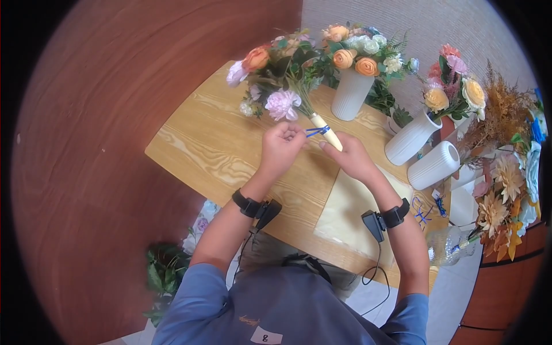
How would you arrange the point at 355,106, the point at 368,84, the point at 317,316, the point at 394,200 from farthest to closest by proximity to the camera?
the point at 355,106 > the point at 368,84 > the point at 394,200 > the point at 317,316

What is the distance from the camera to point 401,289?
0.239 m

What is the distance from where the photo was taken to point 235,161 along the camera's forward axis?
515 millimetres

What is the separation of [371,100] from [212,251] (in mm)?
1418

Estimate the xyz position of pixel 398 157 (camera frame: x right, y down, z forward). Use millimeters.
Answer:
(379, -74, 488)

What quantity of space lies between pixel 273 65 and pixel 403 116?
0.499m

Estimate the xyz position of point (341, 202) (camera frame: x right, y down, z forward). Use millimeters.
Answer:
(162, 59, 467)

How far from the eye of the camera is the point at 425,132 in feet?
1.164

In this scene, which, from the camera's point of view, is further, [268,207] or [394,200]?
[268,207]

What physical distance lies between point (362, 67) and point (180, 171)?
1.918ft

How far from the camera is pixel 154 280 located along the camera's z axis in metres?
0.653

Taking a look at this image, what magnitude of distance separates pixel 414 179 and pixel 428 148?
7.31 inches

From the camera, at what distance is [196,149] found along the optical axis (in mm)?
528

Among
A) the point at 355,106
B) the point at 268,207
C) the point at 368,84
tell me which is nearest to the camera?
the point at 268,207

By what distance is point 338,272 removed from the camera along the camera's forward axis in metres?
0.558

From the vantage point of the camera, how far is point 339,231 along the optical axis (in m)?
0.435

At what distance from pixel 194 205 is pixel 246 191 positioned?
0.953 m

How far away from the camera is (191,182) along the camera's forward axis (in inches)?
19.17

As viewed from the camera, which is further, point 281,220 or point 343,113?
point 343,113

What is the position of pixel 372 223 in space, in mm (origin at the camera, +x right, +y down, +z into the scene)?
(180, 87, 318)

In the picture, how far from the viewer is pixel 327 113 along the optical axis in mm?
589

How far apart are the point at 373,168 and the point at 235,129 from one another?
1.420 feet
